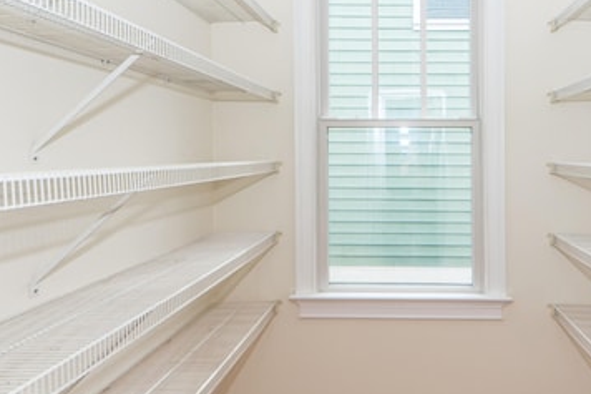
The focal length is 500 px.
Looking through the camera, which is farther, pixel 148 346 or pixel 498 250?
pixel 498 250

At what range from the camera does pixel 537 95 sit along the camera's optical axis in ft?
6.40

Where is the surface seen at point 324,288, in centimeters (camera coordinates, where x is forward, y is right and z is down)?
(222, 14, 40)

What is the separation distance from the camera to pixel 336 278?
224cm

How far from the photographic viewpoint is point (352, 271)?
2.23 metres

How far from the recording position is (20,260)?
116 cm

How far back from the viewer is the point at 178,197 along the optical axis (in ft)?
6.20

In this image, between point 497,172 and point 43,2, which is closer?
point 43,2

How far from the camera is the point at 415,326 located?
82.2 inches

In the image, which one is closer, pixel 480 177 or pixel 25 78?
pixel 25 78

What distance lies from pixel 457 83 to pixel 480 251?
2.43ft

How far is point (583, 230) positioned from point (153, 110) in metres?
1.72

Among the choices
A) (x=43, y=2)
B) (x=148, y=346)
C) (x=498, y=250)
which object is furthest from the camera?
(x=498, y=250)

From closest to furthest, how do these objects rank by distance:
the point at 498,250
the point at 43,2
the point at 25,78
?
the point at 43,2
the point at 25,78
the point at 498,250

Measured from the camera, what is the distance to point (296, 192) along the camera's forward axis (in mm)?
2148

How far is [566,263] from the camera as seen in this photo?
6.45ft

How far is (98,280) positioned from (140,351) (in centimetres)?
35

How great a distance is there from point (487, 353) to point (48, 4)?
1.94m

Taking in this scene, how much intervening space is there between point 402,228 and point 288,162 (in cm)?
58

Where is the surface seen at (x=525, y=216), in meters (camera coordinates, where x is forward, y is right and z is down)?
(1.99, 0.97, 0.08)

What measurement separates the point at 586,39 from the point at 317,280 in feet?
4.99

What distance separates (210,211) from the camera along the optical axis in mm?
2199

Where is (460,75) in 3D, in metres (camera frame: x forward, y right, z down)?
(2.09, 0.73, -0.53)
